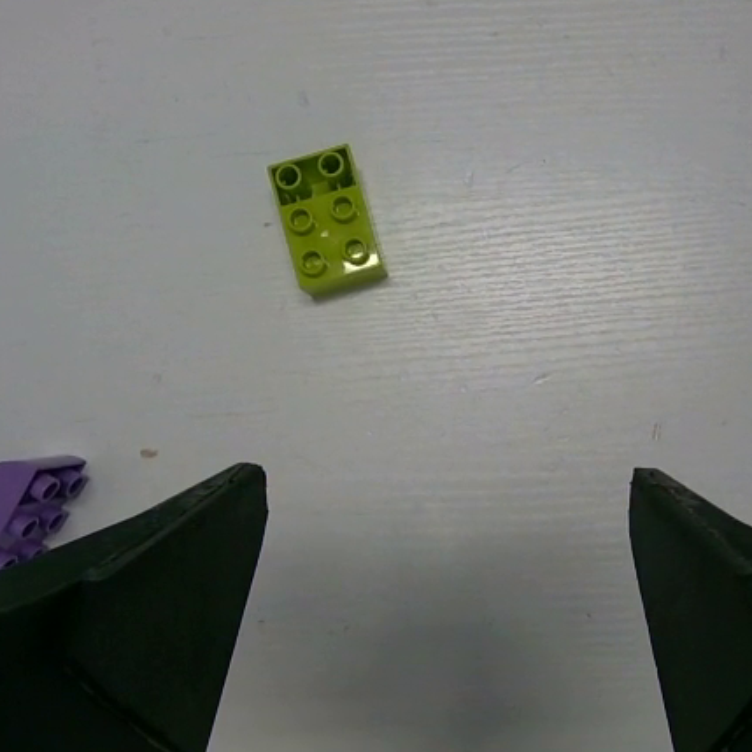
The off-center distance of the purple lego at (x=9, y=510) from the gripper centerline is 0.156 m left.
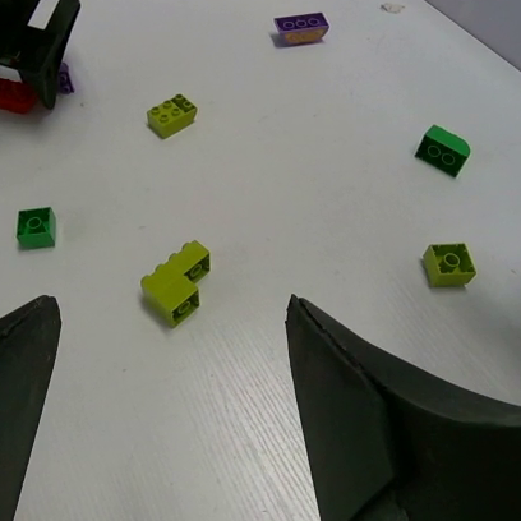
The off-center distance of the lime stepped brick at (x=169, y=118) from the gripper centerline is 0.023 m left.
